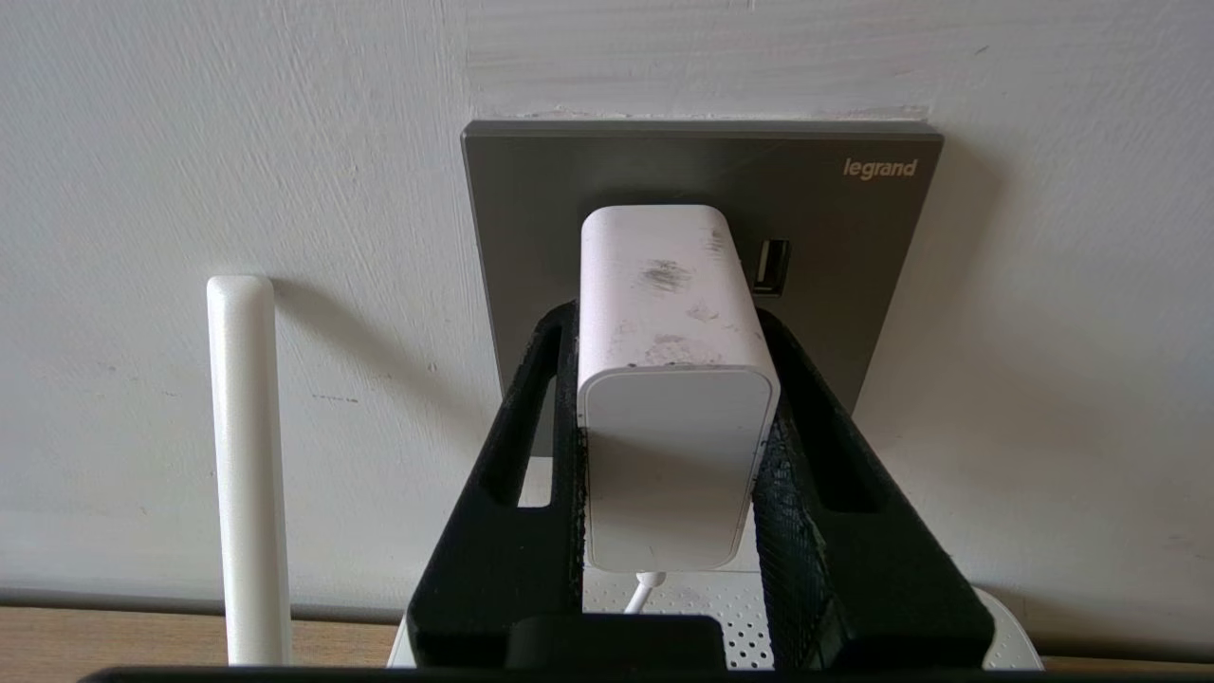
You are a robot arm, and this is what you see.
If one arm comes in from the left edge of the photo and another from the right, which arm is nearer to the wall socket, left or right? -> right
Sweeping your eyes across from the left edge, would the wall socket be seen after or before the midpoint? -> after
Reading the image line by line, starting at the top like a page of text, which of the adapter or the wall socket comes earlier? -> the wall socket
